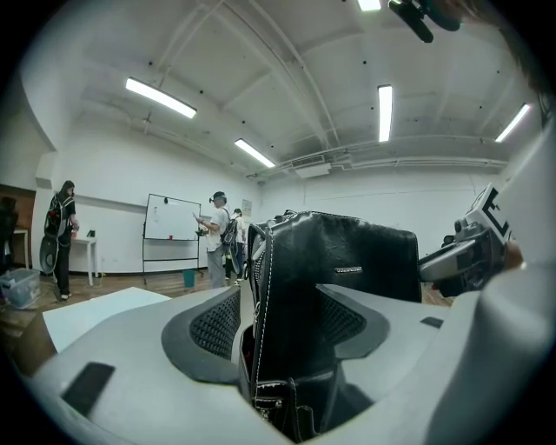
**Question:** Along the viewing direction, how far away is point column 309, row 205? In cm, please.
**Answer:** 406.2 cm

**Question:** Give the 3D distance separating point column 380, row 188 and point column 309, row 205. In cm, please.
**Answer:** 210.9 cm

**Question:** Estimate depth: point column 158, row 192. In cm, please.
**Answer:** 224.2 cm

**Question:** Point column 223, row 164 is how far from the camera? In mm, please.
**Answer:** 3729 mm

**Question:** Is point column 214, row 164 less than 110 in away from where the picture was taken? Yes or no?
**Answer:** No

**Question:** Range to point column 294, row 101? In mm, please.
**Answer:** 1918 mm

